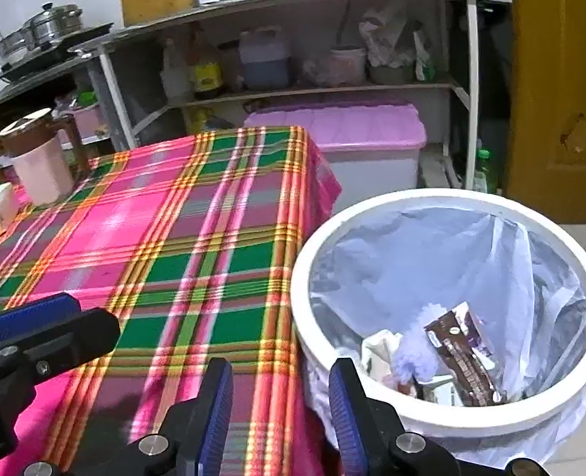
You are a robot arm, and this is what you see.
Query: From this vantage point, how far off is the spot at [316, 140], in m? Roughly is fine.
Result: 1.00 m
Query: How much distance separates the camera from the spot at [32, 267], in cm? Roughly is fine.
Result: 38 cm
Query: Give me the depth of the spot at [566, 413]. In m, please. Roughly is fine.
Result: 0.21 m
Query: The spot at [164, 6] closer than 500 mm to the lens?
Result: no
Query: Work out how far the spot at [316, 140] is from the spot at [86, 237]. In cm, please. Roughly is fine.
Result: 71 cm
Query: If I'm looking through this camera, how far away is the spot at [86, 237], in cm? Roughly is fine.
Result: 41 cm
